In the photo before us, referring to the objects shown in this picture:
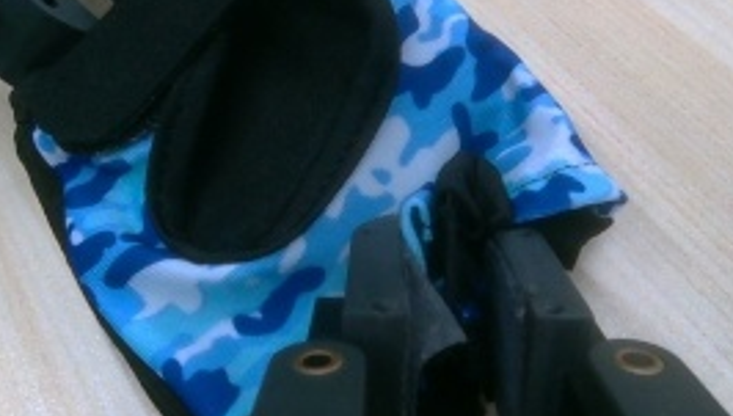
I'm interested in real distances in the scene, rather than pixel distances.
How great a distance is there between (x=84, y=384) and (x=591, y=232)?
0.102 meters

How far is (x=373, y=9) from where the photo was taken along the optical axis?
0.291 ft

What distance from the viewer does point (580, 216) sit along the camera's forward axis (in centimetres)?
8.7

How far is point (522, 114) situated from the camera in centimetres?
9.2

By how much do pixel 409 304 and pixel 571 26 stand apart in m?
0.100

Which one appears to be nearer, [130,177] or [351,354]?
[351,354]

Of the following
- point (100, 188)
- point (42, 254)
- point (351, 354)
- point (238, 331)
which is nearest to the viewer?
point (351, 354)

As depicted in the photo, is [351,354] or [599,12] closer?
[351,354]

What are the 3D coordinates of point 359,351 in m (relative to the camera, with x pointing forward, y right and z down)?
(0.066, -0.001, 0.016)

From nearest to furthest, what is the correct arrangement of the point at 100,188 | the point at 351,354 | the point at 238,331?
the point at 351,354
the point at 238,331
the point at 100,188

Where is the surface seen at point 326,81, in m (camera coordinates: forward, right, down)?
(0.093, -0.006, -0.019)

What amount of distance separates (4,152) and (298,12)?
10.1 centimetres

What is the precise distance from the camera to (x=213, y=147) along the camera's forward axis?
97mm

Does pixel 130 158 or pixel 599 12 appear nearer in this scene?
pixel 130 158

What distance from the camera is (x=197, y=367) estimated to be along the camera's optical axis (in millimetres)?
86

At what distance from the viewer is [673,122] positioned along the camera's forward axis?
0.125 meters

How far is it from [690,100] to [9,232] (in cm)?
15.5

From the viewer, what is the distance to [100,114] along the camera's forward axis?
0.322 ft

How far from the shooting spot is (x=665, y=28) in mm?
137

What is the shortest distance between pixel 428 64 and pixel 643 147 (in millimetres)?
58

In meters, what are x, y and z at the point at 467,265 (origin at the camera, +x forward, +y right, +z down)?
(0.088, 0.015, 0.009)

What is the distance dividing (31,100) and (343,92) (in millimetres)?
57

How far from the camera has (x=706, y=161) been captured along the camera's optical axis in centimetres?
11.9
